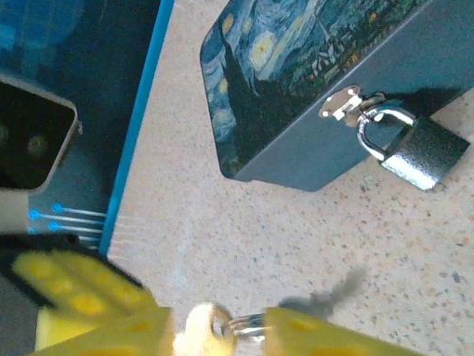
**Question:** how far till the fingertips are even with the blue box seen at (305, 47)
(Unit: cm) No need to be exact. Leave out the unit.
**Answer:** 13

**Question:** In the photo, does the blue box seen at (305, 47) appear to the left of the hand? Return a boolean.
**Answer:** False

